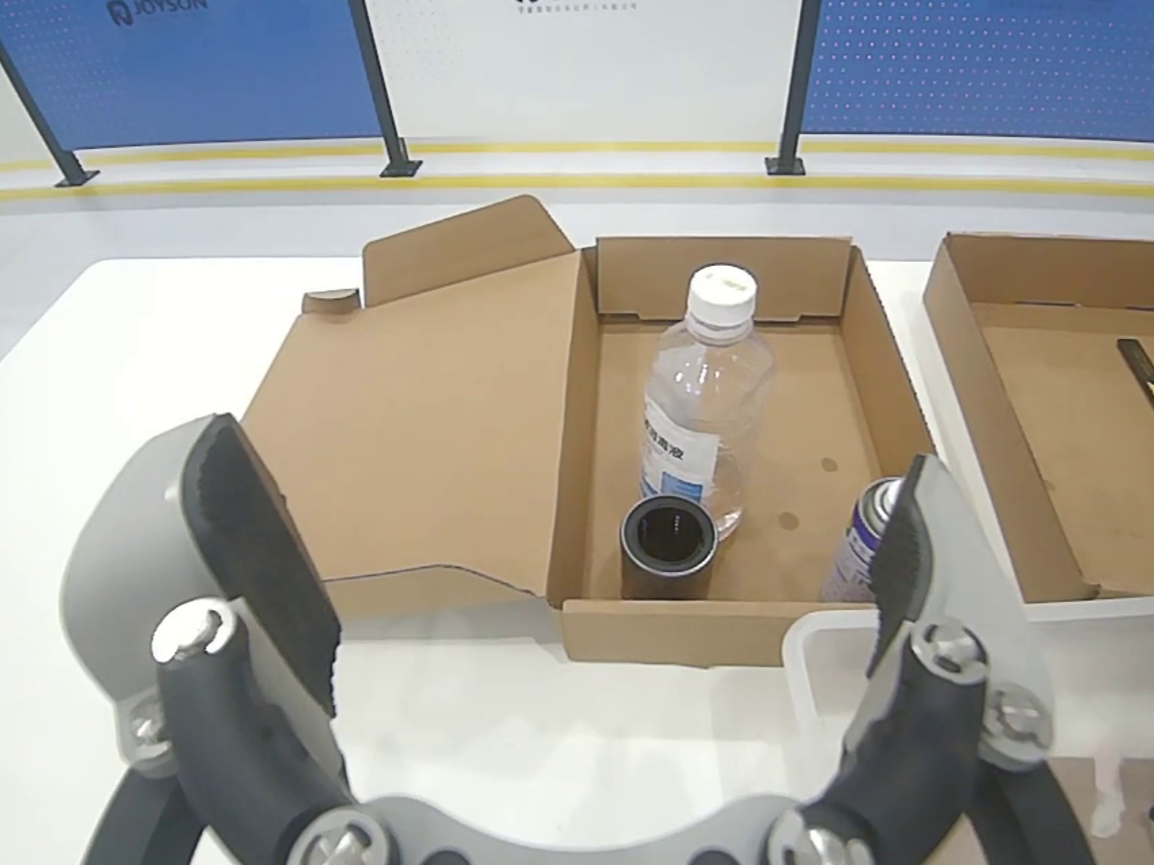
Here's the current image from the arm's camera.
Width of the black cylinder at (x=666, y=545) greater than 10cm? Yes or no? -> No.
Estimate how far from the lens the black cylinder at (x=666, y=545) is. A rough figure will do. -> Roughly 0.35m.
